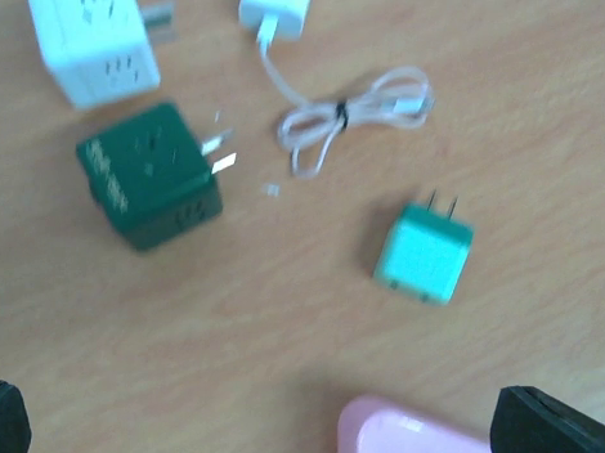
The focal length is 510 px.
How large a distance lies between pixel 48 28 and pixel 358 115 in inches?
7.09

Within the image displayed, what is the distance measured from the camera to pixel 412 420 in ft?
0.750

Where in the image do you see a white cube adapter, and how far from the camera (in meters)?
[94, 31], 0.265 meters

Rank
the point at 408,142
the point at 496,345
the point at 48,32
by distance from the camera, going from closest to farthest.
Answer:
1. the point at 48,32
2. the point at 496,345
3. the point at 408,142

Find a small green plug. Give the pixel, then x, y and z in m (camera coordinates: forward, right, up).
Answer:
(425, 252), at (0.274, 0.065, -0.014)

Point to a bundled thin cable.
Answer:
[343, 112]

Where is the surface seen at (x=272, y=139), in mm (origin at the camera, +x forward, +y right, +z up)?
(316, -19, 54)

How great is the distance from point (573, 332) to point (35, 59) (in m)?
0.373

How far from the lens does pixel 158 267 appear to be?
287 mm

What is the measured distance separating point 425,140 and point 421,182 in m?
0.028

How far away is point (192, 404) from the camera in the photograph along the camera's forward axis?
26.8 centimetres

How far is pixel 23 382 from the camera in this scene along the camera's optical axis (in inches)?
10.36

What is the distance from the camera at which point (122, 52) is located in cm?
27.2

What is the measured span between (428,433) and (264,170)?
0.170 metres

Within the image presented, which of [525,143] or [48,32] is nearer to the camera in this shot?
[48,32]

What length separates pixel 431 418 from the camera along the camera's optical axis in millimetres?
276

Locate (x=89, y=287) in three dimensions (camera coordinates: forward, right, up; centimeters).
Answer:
(28.1, -12.3, -3.5)

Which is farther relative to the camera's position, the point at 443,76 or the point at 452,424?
the point at 443,76

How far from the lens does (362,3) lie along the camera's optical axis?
35.1 cm

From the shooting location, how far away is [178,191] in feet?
0.794
